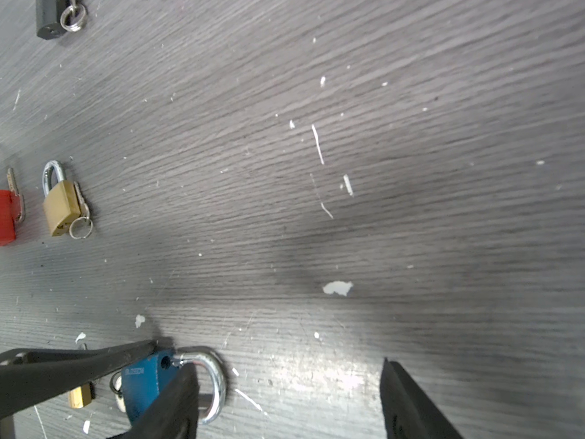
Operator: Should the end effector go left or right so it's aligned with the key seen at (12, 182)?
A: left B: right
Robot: A
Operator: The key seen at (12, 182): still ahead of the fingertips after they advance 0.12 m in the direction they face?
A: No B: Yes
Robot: B
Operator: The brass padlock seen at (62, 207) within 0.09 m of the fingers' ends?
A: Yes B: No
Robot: B
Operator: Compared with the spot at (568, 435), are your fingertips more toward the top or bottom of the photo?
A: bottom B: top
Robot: B
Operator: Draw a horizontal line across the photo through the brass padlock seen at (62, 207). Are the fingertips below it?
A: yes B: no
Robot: A
